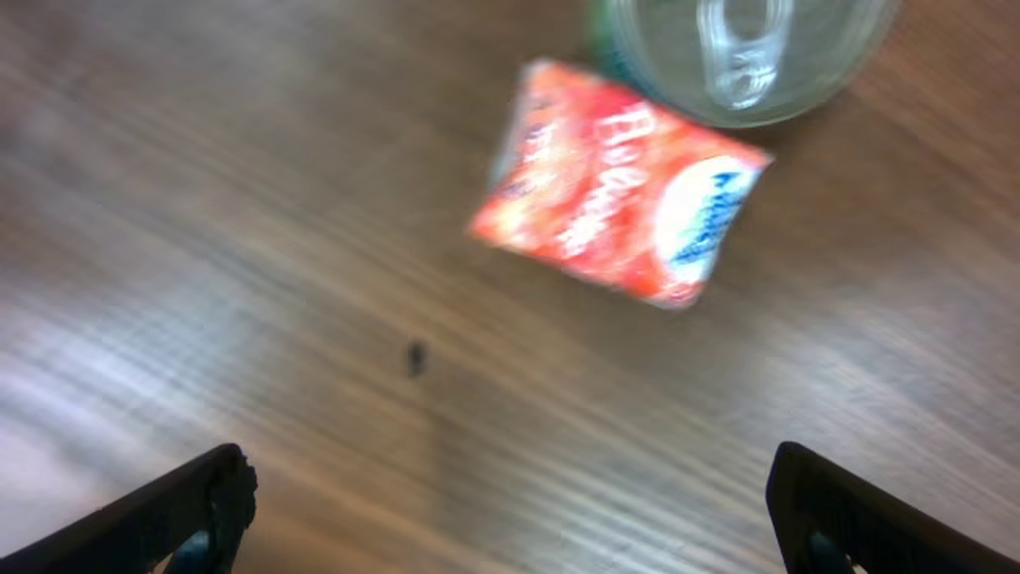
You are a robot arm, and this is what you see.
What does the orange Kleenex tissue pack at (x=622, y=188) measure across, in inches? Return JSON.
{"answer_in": 2.5}
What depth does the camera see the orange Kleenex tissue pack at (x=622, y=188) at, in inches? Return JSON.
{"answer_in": 5.4}
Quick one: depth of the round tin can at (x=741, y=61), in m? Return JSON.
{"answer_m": 0.136}
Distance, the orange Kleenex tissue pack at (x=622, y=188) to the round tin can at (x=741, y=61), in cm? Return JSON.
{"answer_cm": 4.6}
